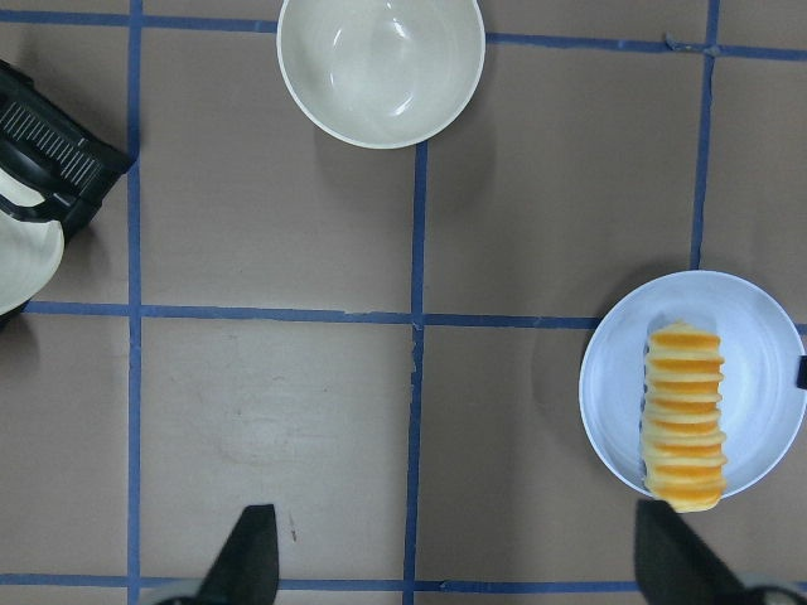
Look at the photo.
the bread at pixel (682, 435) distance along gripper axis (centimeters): 30
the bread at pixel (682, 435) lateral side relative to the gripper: right
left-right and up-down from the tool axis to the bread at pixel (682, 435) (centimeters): right by 21, down by 8
